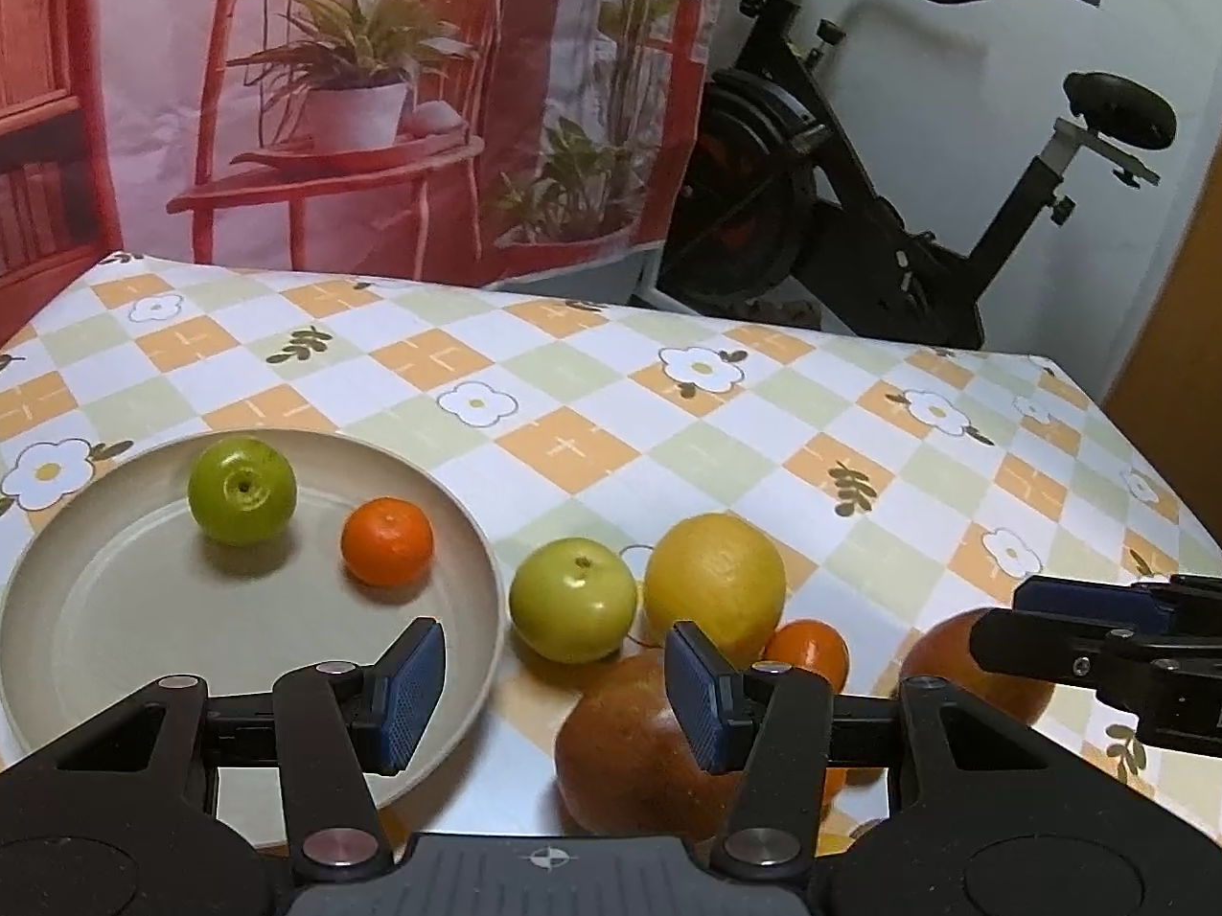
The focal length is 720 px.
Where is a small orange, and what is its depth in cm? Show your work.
Location: (386, 538)
Endpoints: (340, 542), (433, 542)
Apparent size = 433 − 340 = 93 px
Actual size ≈ 3.7 cm
Depth = focal length × actual size ÷ apparent size = 720 × 3.7 ÷ 93 = 28.6 cm
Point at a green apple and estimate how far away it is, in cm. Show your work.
Location: (573, 599)
Endpoints: (517, 573), (629, 629)
Apparent size = √((629 − 517)² + (629 − 573)²) = 125 px
Actual size ≈ 4.6 cm
Depth = focal length × actual size ÷ apparent size = 720 × 4.6 ÷ 125 = 26.5 cm
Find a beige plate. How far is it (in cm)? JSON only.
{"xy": [121, 599], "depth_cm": 24.7}
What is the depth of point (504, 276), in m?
1.139
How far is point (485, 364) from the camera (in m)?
0.427
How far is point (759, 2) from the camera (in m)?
1.124
